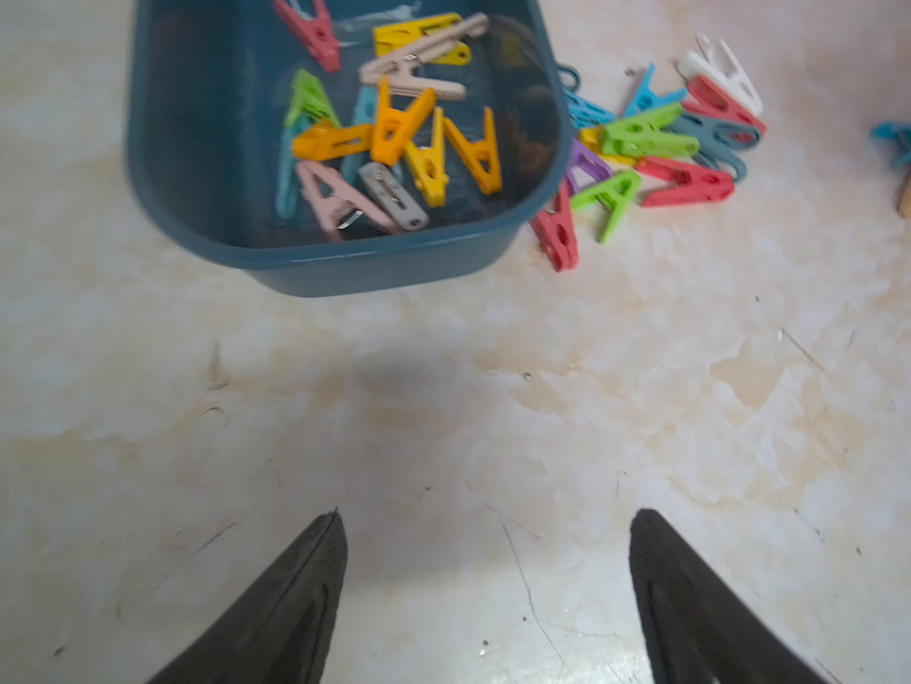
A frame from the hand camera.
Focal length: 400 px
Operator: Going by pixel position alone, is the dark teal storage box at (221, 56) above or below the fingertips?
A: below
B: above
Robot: B
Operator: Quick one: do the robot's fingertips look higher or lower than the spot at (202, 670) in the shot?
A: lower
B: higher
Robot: B
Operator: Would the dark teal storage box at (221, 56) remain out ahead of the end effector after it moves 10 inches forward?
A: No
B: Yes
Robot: A
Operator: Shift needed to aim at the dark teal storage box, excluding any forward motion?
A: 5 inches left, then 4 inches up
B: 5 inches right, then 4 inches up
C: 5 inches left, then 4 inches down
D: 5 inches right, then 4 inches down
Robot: A
